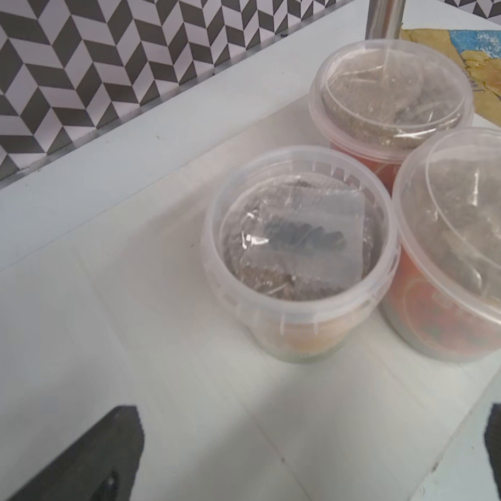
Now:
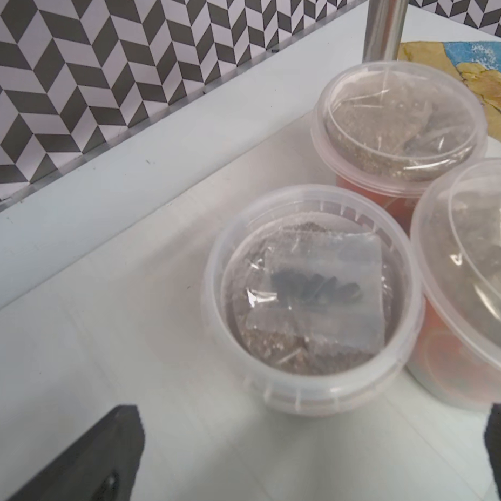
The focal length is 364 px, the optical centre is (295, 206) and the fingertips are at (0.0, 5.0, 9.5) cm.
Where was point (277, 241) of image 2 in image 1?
[271, 195]
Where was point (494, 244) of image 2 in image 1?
[468, 203]
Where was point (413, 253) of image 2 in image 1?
[394, 209]
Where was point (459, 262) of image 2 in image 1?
[435, 217]
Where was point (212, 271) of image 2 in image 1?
[212, 217]
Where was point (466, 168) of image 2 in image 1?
[446, 135]
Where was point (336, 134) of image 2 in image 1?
[332, 105]
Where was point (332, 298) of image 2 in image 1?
[317, 244]
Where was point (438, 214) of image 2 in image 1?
[418, 175]
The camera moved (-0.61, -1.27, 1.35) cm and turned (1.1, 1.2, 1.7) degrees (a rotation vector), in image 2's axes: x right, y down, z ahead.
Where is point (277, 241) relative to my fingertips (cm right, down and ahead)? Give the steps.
In image 1: (271, 195)
Lens distortion: small
With the camera's turn undone = (271, 195) rotated by (-1.1, -1.2, -1.7) degrees = (263, 203)
Shift in y = 203 - 241 = -38 px
Pixels from centre = 203 - 206 = -3 px
Depth = (focal length * move down - pixels from centre * move ahead) / shift = (364 * (-1.27) - (-3) * 1.35) / (-38) = (-462.28 - (-4.05)) / (-38) = -458.23 / (-38) = 12.1 cm
Right of the camera = (x - centre x) * depth / focal length = (277 - 295) * 12.1 / 364 = -0.6 cm
Down from the camera = (y - centre y) * depth / focal length = (241 - 206) * 12.1 / 364 = 1.2 cm
From the fingertips = (right, down, depth) - fingertips = (-0.6, 1.2, 12.1) - (0.0, 5.0, 9.5) = (-0.6, -3.8, 2.6) cm
Between the fingers? no
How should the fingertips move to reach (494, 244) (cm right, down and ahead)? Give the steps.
In image 1: (468, 203)
Lens distortion: small
With the camera's turn undone = (468, 203) rotated by (-1.1, -1.2, -1.7) degrees = (459, 205)
Shift in y = 205 - 244 = -39 px
Pixels from centre = 205 - 206 = -1 px
Depth = (focal length * move down - pixels from centre * move ahead) / shift = (364 * (-1.27) - (-1) * 1.35) / (-39) = (-462.28 - (-1.35)) / (-39) = -460.93 / (-39) = 11.8 cm
Right of the camera = (x - centre x) * depth / focal length = (494 - 295) * 11.8 / 364 = 6.5 cm
Down from the camera = (y - centre y) * depth / focal length = (244 - 206) * 11.8 / 364 = 1.2 cm
From the fingertips = (right, down, depth) - fingertips = (6.5, 1.2, 11.8) - (0.0, 5.0, 9.5) = (6.5, -3.8, 2.3) cm
Between the fingers? no
